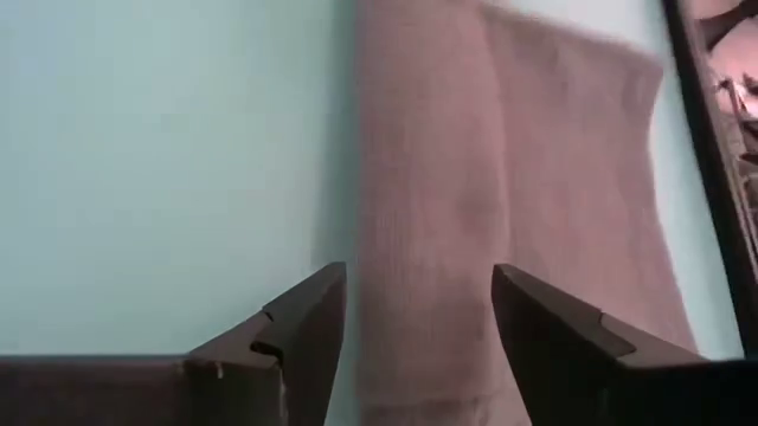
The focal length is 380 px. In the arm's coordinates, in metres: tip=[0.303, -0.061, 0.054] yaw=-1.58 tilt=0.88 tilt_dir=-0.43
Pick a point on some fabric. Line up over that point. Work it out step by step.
Fabric: at (506, 101)
Where the gripper would land: (393, 289)
Offset right in the picture ~ 0.047 m
Offset up in the picture ~ 0.082 m
Picture right, in the arm's axes = (cos(yaw), sin(yaw)) = (cos(-1.58), sin(-1.58)) = (-0.009, -1.000)
Picture up, in the arm's axes = (-sin(yaw), cos(yaw)) = (1.000, -0.009)
Move = offset right * picture right + offset up * picture up = 0.047 * (-0.009, -1.000) + 0.082 * (1.000, -0.009) = (0.082, -0.048) m
New position = tip + move = (0.303, -0.061) + (0.082, -0.048) = (0.385, -0.109) m
Distance to move = sqrt(0.082**2 + (-0.048)**2) = 0.095 m
Already lined up (within 0.02 m)? 0.095 >= 0.02, so no
